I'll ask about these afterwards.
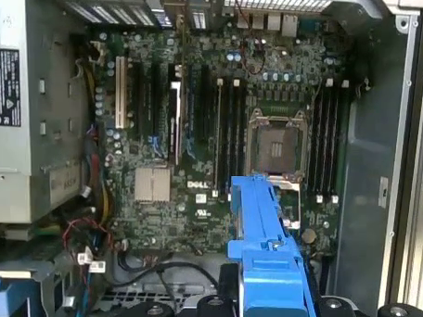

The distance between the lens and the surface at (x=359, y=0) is 318 millimetres.
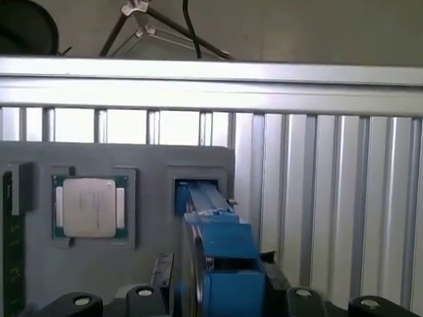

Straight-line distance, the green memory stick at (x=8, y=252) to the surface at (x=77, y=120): 104 millimetres.
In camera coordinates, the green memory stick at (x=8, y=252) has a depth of 241 millimetres.
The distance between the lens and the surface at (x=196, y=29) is 1055 millimetres.
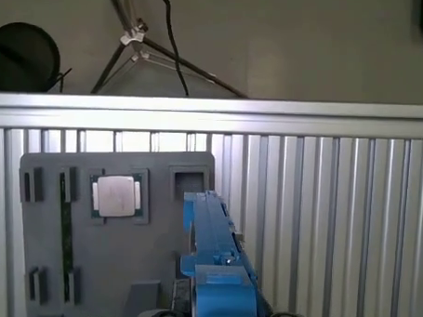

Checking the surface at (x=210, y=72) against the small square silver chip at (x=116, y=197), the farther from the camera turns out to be the surface at (x=210, y=72).
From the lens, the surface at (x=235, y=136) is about 405 millimetres away.
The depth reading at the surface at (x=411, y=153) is 428 millimetres.
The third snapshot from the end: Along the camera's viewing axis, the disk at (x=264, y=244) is 152 millimetres out.
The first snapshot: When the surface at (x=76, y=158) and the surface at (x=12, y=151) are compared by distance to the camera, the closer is the surface at (x=12, y=151).
